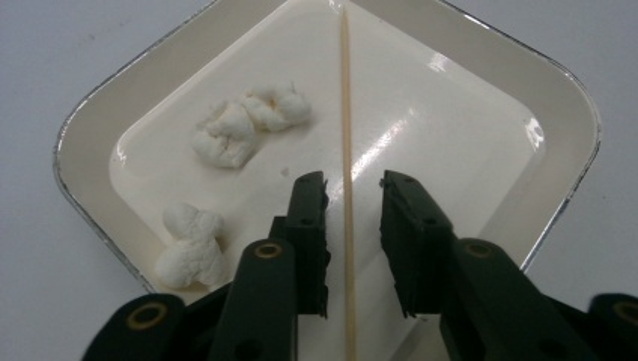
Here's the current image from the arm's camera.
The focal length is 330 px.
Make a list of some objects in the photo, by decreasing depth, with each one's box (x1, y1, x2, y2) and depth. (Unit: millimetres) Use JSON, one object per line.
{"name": "white metal tray", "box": [54, 0, 599, 359], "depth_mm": 129}
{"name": "white cotton ball", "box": [241, 83, 311, 131], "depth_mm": 121}
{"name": "white cotton ball", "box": [191, 102, 256, 168], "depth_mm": 119}

